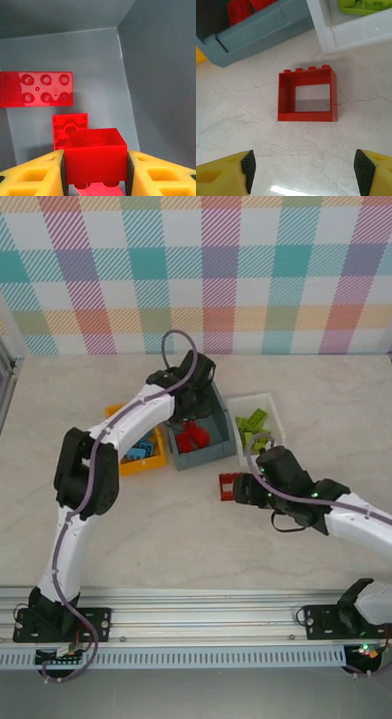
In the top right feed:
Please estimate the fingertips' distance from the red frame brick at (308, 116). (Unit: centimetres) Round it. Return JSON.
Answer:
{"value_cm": 8}
